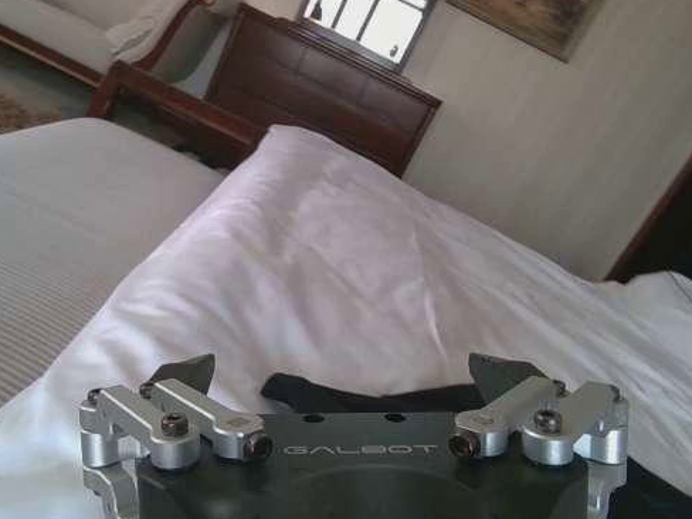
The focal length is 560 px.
### What's the camera depth reading for the surface at <624, 138>, in meters? Answer in a sentence.
From the viewpoint of this photo, the surface at <624, 138> is 3.45 m away.

### Compared with the surface at <599, 217>, is the surface at <358, 107> closer to the camera? Write 1 for yes and 0 for no.
1

### Which one is less deep in the scene, the surface at <250, 394> or the surface at <289, 47>? Answer in a sentence.
Out of the surface at <250, 394> and the surface at <289, 47>, closest to the camera is the surface at <250, 394>.

### whether the surface at <251, 9> is farther from the viewer than the surface at <434, 193>
Write 1 for yes and 0 for no.
0

### Straight-line distance, the surface at <251, 9> to the surface at <289, 47>, in meters? Answer in a sentence.
The actual distance between the surface at <251, 9> and the surface at <289, 47> is close to 0.27 m.

### What distance is there between the surface at <434, 193> and the surface at <624, 138>, in meters? Answer in a sentence.
The surface at <624, 138> lies at a distance from the surface at <434, 193> of about 1.18 m.

### What's the length of the vector from the surface at <250, 394> to the surface at <358, 107>, in meters? Answer in a sentence.
The distance from the surface at <250, 394> to the surface at <358, 107> is 2.69 m.

